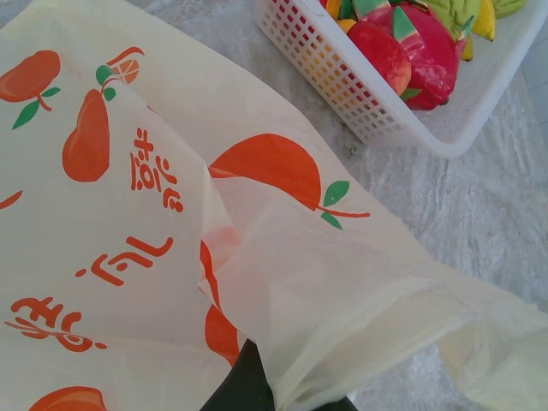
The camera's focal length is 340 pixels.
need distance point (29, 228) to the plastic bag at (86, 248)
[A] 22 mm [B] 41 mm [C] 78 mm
B
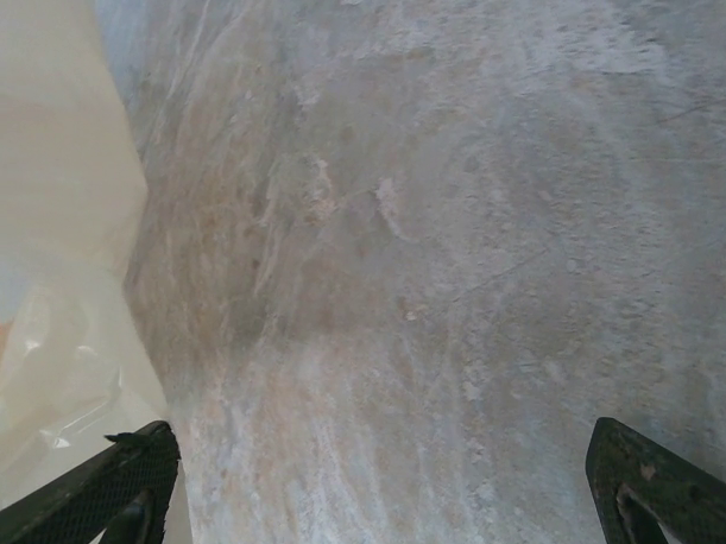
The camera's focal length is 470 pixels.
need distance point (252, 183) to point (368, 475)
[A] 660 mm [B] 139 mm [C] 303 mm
B
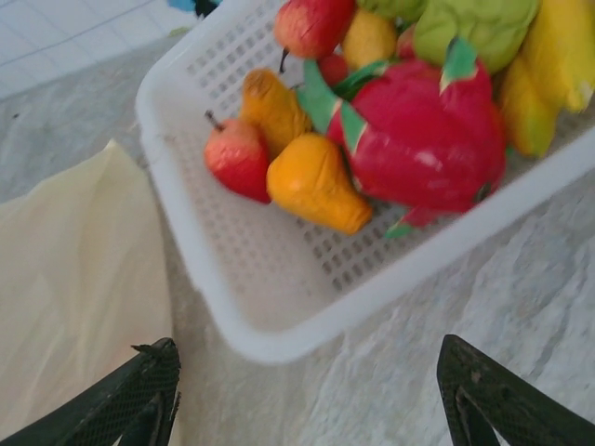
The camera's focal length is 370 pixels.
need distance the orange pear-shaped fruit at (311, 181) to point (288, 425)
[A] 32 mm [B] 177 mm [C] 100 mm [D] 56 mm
B
